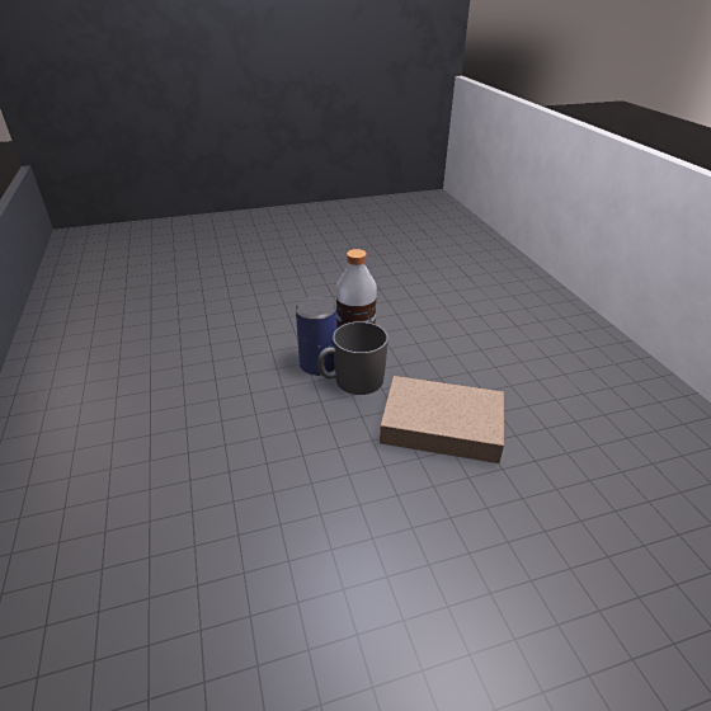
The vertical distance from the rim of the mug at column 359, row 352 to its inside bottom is 3.3 inches.
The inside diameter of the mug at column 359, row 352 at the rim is 3.3 inches.
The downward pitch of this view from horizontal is 37°.
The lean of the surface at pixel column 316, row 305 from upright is 90°.
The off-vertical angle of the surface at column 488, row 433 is 90°.
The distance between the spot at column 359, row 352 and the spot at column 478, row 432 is 8.3 inches.
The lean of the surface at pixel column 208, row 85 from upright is 0°.
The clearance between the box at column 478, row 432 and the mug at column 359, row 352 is 0.9 inches.
